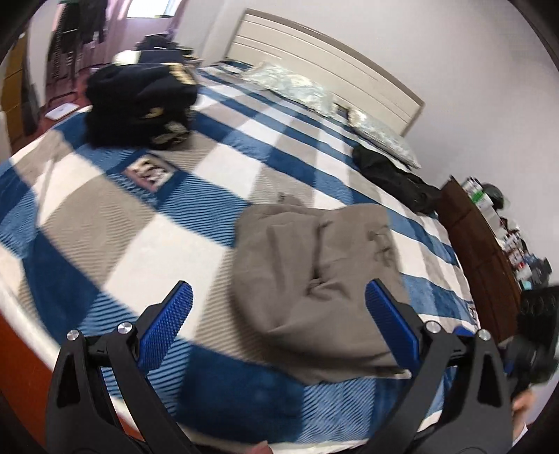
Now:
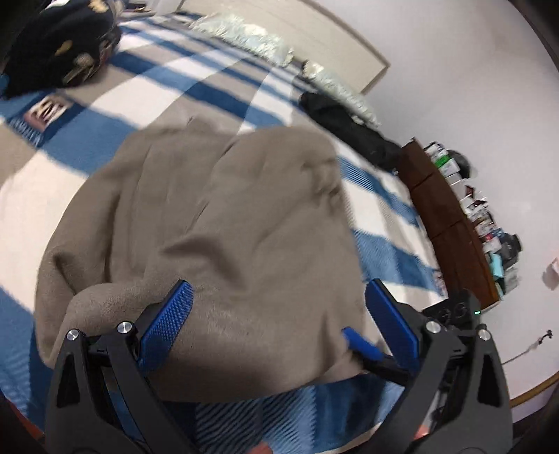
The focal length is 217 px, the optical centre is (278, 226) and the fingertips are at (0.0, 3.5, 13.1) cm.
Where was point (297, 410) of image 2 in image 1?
[364, 398]
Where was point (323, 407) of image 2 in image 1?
[379, 399]
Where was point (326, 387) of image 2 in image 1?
[382, 384]
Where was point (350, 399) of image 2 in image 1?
[397, 396]
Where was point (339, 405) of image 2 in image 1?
[388, 400]
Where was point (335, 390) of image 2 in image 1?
[387, 388]
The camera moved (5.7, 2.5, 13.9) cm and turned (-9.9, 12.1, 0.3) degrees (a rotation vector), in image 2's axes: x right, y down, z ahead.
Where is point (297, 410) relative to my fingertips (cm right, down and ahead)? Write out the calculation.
Same point in image 1: (364, 398)
Lens distortion: too large to triangulate
Depth: about 18.5 cm
Right of the camera: about 2.3 cm
Down from the camera: about 21.6 cm
From the fingertips = (right, down, depth) - fingertips = (2.3, 21.6, 18.5) - (0.0, 3.5, 13.1) = (2.3, 18.1, 5.4) cm
If I closed now, would that point be between the fingertips? no
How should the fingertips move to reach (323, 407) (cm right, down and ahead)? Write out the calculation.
Same point in image 1: (379, 399)
Lens distortion: too large to triangulate
Depth: about 20.1 cm
Right of the camera: about 5.8 cm
Down from the camera: about 23.1 cm
From the fingertips = (right, down, depth) - fingertips = (5.8, 23.1, 20.1) - (0.0, 3.5, 13.1) = (5.8, 19.6, 7.0) cm
If I closed now, would that point be between the fingertips? no
